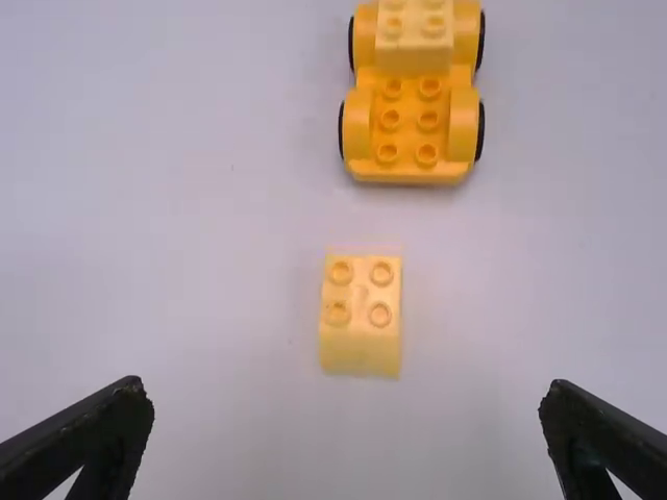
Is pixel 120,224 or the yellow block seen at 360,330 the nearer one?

The yellow block seen at 360,330

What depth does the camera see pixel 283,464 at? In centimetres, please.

16.8 cm

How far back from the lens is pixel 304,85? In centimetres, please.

21.4 cm

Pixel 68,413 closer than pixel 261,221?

Yes

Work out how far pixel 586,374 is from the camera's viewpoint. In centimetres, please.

16.0 cm

